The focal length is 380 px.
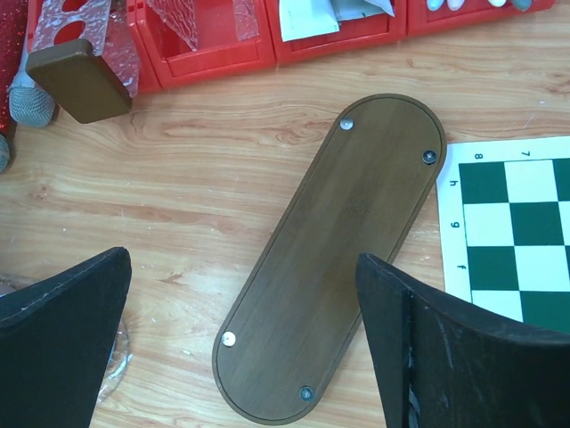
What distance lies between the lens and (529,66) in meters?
0.361

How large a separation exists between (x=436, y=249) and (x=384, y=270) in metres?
0.246

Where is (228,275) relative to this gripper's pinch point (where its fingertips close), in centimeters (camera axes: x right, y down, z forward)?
(-3.8, 4.3, 21.8)

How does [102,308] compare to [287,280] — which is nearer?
[102,308]

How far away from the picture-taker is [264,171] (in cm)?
38.1

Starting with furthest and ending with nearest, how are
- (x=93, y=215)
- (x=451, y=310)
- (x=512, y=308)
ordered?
1. (x=93, y=215)
2. (x=512, y=308)
3. (x=451, y=310)

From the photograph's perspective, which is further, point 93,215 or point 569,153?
point 93,215

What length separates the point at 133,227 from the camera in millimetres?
391

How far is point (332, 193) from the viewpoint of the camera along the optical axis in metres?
0.339

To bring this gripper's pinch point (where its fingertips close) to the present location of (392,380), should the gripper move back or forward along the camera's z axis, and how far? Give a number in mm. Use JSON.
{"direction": "back", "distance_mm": 38}

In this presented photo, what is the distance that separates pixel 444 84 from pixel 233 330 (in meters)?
0.299

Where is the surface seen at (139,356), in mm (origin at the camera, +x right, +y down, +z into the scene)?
(-143, 140, 365)

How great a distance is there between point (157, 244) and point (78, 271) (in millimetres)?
282

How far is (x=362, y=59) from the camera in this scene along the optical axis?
0.387 m

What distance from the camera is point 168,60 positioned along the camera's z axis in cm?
36.7

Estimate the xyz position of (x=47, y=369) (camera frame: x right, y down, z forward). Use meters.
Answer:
(-0.057, 0.037, 0.087)

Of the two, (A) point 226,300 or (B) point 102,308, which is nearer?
(B) point 102,308

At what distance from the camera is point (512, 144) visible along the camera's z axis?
350 mm

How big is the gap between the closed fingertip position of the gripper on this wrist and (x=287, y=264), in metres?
0.188

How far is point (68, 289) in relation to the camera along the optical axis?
0.097 meters

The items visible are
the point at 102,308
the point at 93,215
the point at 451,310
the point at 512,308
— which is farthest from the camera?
the point at 93,215

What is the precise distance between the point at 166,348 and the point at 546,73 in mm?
432

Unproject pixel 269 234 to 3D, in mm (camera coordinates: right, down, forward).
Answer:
(-16, 19, 368)

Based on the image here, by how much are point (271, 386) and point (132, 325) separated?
15.4 centimetres

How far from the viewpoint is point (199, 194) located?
0.386m

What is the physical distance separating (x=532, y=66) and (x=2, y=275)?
58.0 centimetres

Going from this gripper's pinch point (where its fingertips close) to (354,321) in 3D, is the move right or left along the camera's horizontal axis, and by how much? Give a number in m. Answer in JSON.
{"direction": "right", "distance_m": 0.074}
